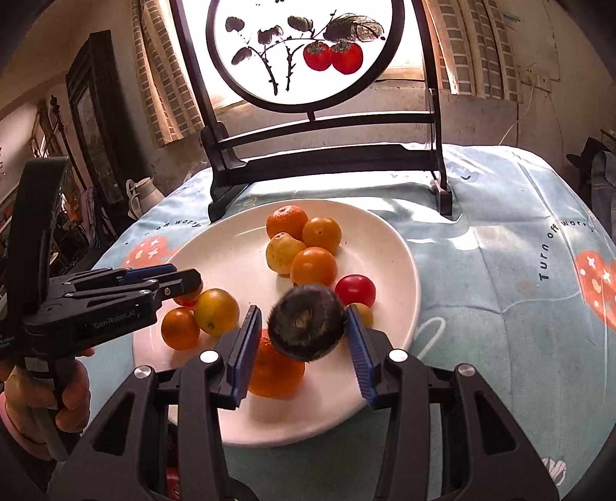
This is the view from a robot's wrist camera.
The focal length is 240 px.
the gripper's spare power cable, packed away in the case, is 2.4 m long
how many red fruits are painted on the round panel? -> There are two red fruits painted on it.
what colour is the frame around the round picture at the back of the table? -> black
Between the white oval plate at <230, 263> and the dark purple-brown fruit at <306, 327>, what's closest to the camera? -> I'd say the dark purple-brown fruit.
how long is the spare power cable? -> 2.4 m
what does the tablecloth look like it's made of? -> fabric
